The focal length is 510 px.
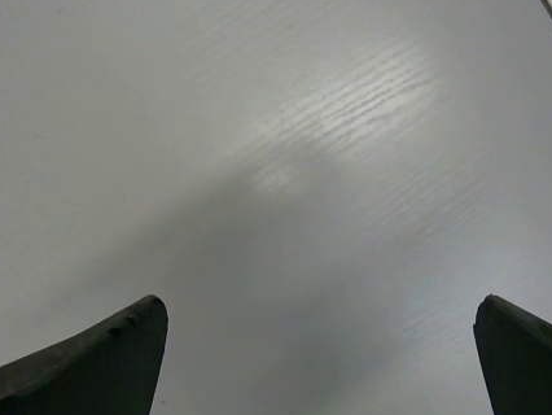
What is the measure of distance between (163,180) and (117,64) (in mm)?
68

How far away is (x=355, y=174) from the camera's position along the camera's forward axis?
29.2 cm

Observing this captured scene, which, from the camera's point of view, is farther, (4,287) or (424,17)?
(4,287)

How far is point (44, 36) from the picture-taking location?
0.294 metres

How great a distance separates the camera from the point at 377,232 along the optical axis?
0.294 meters

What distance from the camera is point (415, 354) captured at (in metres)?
0.298

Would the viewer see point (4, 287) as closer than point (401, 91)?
No

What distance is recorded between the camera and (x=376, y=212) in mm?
293

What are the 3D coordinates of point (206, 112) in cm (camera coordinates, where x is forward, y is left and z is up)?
(29.3, 3.8, 5.3)

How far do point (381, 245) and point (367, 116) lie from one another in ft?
0.247

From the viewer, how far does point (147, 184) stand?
0.298 metres

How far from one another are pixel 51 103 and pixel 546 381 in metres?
0.284

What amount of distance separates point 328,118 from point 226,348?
0.483 ft

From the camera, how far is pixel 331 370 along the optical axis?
30.2 cm

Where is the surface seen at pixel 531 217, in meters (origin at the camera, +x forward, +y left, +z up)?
(0.289, -0.152, -0.006)

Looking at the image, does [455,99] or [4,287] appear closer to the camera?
[455,99]

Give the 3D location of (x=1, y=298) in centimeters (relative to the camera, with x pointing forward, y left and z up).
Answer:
(30.8, 15.8, -5.3)

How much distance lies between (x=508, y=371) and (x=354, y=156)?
0.620 feet

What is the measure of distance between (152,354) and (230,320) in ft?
0.550

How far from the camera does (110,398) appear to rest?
111mm

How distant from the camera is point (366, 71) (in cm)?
28.7
